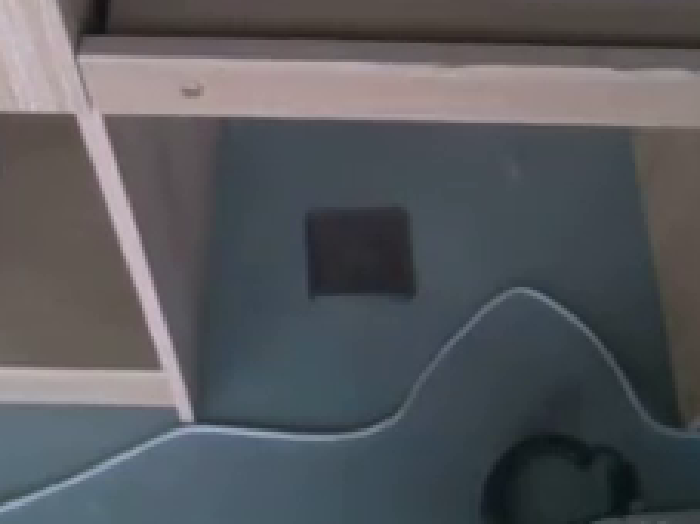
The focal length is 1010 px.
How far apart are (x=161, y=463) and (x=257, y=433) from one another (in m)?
0.10

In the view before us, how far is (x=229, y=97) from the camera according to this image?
21.41 inches

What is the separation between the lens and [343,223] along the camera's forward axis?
1154mm

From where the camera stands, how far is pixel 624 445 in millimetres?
1062

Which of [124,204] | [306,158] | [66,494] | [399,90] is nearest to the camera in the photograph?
[399,90]

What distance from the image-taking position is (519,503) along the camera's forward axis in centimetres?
101.9

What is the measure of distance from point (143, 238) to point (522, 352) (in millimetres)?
507

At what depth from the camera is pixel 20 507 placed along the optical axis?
3.255 feet

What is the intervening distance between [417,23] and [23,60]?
0.20 m

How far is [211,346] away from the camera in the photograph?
1.08 meters

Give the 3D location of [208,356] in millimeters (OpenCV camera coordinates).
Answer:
(-150, 98, 1073)

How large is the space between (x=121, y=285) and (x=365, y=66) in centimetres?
53.5

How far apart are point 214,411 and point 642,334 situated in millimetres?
464

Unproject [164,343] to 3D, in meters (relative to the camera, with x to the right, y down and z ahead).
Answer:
(-0.160, 0.070, 0.873)

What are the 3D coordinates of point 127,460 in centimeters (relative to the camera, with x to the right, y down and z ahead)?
(-22.2, 19.7, 101.9)

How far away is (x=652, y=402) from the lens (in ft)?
3.56

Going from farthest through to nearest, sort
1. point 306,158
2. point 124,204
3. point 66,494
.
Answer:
point 306,158 → point 66,494 → point 124,204

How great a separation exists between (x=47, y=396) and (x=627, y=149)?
2.347 ft

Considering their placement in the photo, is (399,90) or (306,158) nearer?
(399,90)

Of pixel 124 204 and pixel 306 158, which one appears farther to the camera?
pixel 306 158

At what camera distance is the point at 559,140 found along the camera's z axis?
48.12 inches

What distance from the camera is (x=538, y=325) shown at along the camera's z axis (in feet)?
3.66

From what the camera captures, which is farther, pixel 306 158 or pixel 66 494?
pixel 306 158
